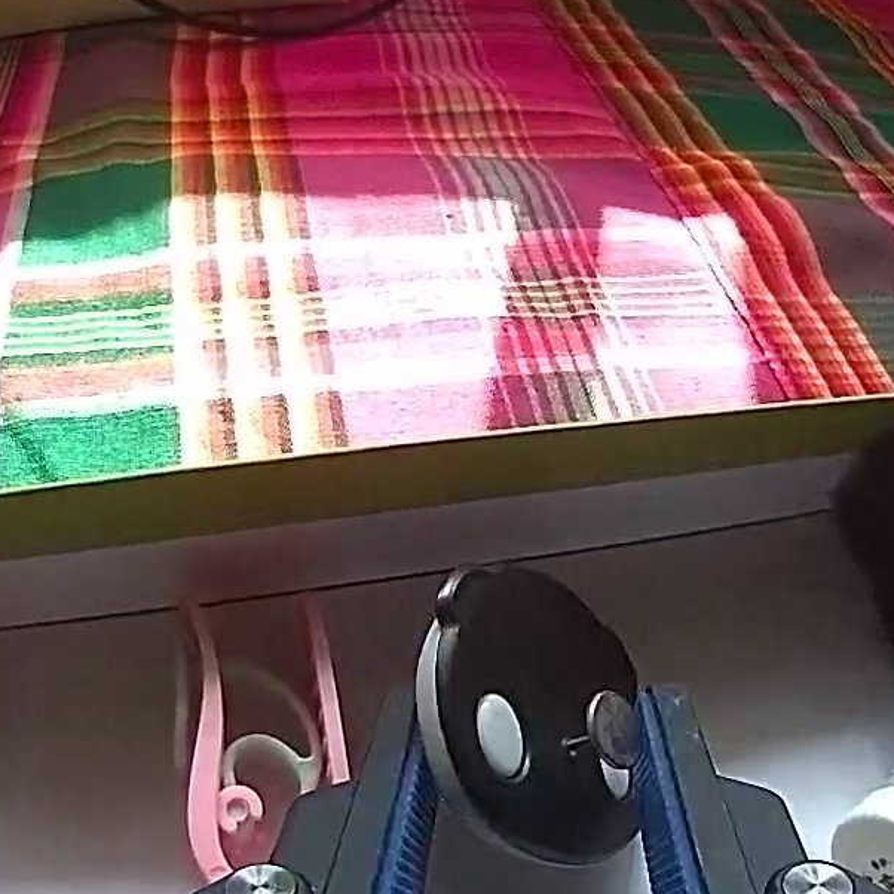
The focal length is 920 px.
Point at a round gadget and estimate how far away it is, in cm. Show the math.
Position in the image: (527, 686)
Endpoints: (527, 569), (527, 853)
Size in pixels = 853 - 569 = 284 px
True size ≈ 3.7 cm
Distance = focal length * true size / size in pixels = 920 * 3.7 / 284 = 12.0 cm
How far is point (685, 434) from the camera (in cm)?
13.9
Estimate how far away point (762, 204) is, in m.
0.235
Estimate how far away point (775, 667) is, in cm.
15.3
